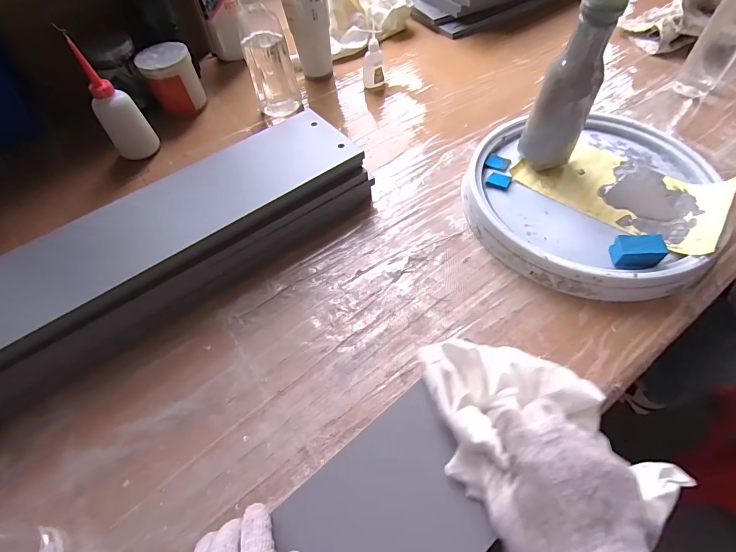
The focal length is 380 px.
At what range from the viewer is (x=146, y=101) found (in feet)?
2.234

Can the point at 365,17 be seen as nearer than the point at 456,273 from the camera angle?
No

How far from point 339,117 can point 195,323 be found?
524 mm

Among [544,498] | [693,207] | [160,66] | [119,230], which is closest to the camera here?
[544,498]

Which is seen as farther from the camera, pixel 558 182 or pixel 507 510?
pixel 558 182

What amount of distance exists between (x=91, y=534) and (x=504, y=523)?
0.339 m

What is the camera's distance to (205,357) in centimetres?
41.5

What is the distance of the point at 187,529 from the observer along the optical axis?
323 millimetres

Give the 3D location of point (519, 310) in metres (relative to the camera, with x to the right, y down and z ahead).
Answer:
(0.165, 0.037, 0.418)

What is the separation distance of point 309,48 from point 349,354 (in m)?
0.557

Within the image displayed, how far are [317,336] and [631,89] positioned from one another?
0.702m

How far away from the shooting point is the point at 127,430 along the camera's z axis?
0.382 metres

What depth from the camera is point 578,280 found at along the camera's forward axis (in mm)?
404

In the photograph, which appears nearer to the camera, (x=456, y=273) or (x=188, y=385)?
(x=188, y=385)

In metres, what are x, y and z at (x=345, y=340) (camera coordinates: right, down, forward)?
(-0.024, 0.069, 0.413)

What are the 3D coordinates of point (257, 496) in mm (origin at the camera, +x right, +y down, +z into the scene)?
(-96, 193, 335)

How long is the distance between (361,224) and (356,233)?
0.67 inches

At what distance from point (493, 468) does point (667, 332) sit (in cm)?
25.5

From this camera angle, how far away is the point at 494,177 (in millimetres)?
503

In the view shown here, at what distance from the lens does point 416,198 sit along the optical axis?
527 mm

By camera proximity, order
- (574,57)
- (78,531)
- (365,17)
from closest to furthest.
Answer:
(78,531), (574,57), (365,17)

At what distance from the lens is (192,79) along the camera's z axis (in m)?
0.664

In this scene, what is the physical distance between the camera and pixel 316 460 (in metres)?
0.347
